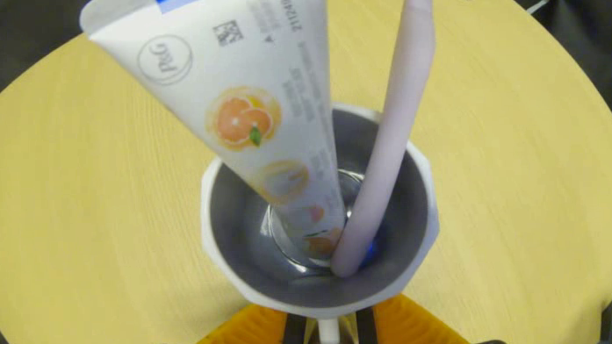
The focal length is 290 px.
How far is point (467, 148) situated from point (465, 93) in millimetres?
68

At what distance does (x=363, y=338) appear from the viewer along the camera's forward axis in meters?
0.081

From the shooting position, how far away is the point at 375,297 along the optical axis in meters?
0.085

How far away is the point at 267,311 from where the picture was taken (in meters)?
0.102

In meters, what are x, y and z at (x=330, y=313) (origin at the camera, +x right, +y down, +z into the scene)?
(0.007, 0.055, 0.084)

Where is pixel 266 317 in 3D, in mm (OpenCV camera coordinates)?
(-17, 66, 98)

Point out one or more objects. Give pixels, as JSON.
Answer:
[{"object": "orange-print toothpaste tube", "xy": [237, 63]}, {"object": "white cup", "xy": [317, 287]}, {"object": "pale toothbrush", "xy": [406, 63]}]

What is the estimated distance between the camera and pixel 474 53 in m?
0.243

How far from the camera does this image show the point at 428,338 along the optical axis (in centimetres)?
7.5

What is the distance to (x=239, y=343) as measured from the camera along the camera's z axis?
0.263 feet

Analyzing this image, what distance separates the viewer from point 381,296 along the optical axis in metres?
0.084

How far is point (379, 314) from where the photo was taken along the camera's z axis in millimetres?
94
